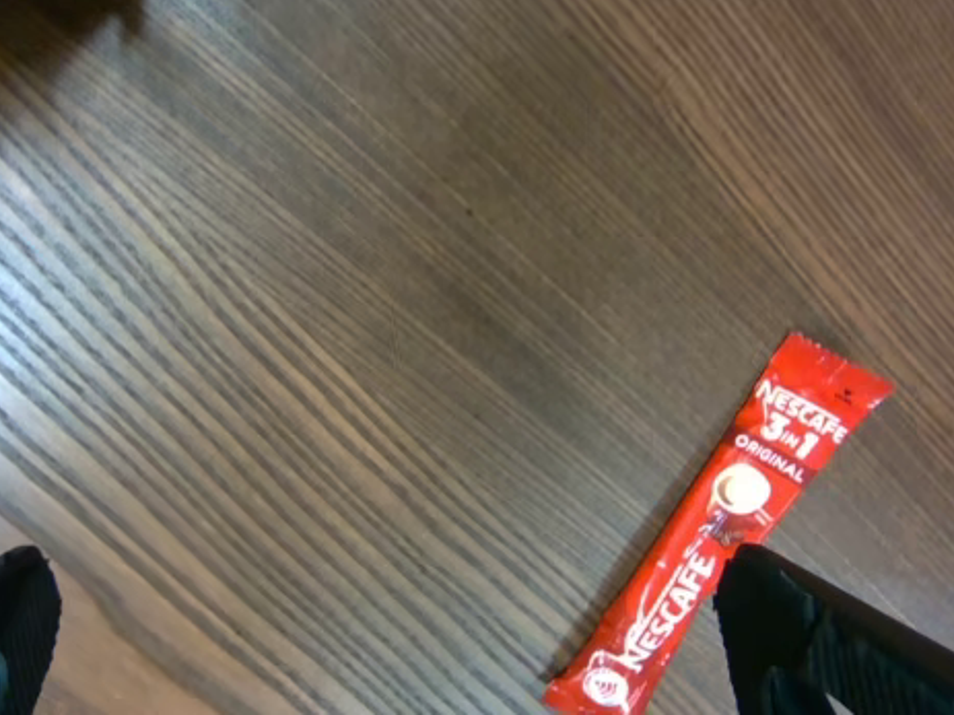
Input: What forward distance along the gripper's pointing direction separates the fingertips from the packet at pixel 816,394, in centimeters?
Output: ~11.7 centimeters.
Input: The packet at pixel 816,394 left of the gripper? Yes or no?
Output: No.
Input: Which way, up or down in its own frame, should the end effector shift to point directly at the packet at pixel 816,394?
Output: Down.
